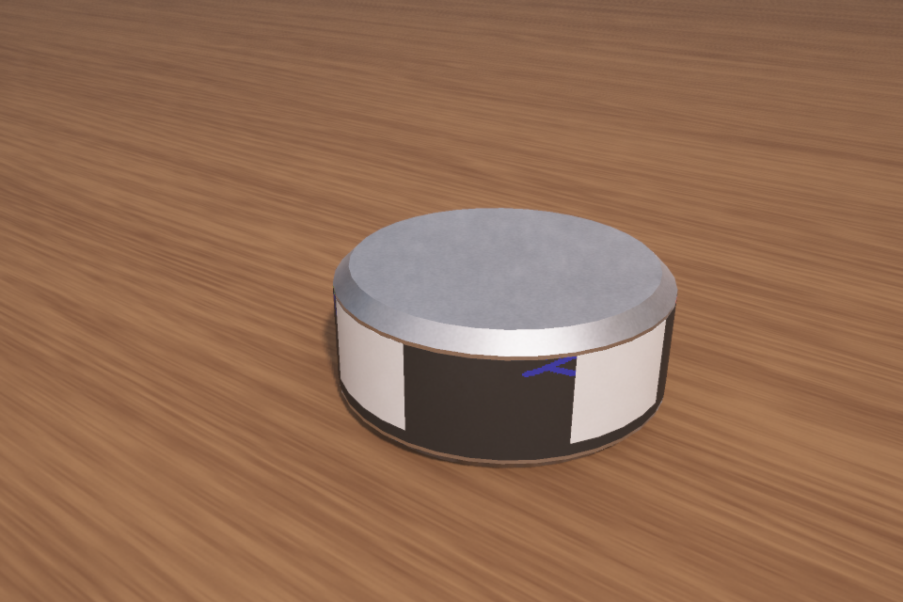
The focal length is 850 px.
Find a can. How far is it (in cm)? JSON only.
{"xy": [503, 335], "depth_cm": 17.6}
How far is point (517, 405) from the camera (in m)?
0.179
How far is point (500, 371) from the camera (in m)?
0.176
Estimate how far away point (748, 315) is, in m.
0.262
